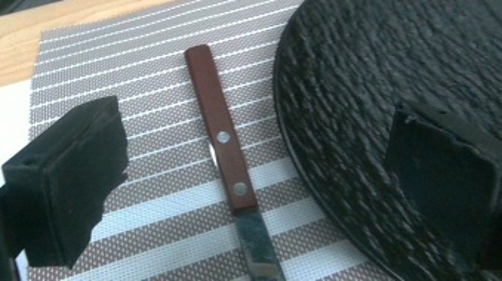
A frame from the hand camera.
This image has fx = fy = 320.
**Question:** open gripper how much for the brown riveted handle at pixel (202,67)?
**Answer:** about 1.4cm

**Question:** The knife at pixel (262,263) to the striped placemat at pixel (165,238), how far?
**Answer:** about 4.6cm

**Question:** How do the striped placemat at pixel (165,238) and the brown riveted handle at pixel (202,67) compare, which is closer to the camera?
**Answer:** the striped placemat

